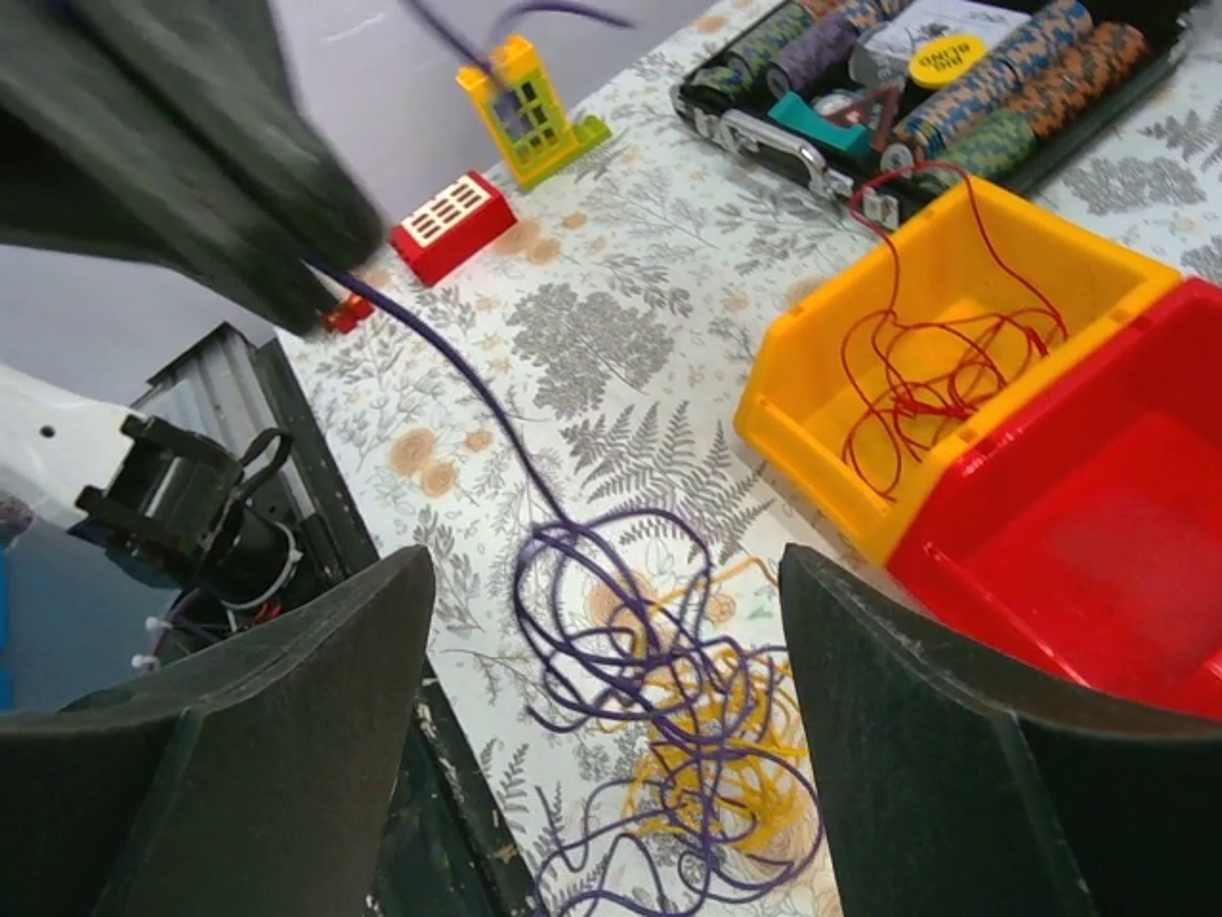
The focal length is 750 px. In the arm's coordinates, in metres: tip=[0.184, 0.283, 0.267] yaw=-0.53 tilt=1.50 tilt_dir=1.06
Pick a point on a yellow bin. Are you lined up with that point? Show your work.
Yellow bin: at (799, 409)
Spot straight below the gripper: (799, 811)
Offset right in the image ≈ 0.033 m
Offset up in the image ≈ 0.208 m
Image right, in the arm's axes = (cos(yaw), sin(yaw)) = (cos(-0.53), sin(-0.53)) = (0.863, -0.506)
Image up, in the arm's axes = (-sin(yaw), cos(yaw)) = (0.506, 0.863)
Move = offset right * image right + offset up * image up = 0.033 * (0.863, -0.506) + 0.208 * (0.506, 0.863) = (0.134, 0.163) m
Goal = tip + move = (0.184, 0.283) + (0.134, 0.163) = (0.318, 0.446) m
Length of the move = sqrt(0.134^2 + 0.163^2) = 0.211 m
Lined up (within 0.02 m)? 0.211 >= 0.02, so no
